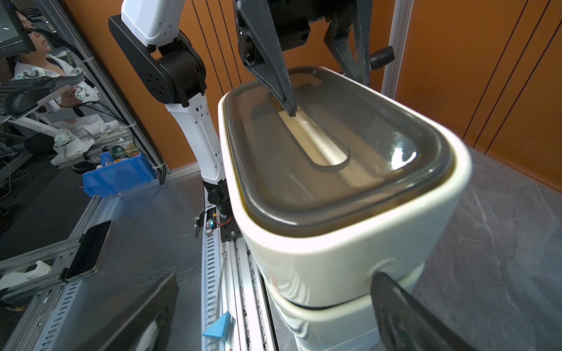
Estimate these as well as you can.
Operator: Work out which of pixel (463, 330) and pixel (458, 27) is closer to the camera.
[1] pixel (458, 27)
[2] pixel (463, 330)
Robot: 2
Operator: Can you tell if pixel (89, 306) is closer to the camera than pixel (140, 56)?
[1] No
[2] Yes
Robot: 1
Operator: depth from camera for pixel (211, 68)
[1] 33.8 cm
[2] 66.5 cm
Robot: 2
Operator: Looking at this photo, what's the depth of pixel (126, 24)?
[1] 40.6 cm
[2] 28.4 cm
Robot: 2
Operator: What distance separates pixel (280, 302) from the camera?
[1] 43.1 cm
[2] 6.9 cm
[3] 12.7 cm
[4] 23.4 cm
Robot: 3
